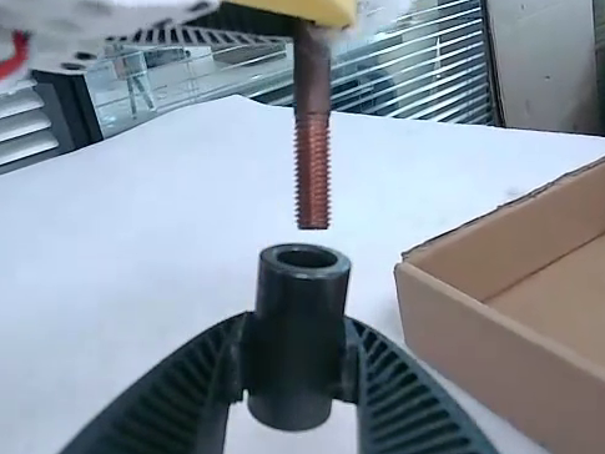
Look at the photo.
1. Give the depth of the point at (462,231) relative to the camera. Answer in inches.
9.4 inches
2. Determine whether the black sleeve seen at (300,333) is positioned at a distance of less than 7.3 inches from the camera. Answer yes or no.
yes
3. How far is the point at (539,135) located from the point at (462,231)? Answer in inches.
8.4 inches
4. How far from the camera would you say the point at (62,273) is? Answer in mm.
322 millimetres
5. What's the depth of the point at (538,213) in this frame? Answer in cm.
26.5 centimetres
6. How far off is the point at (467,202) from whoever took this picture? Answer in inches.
13.0 inches
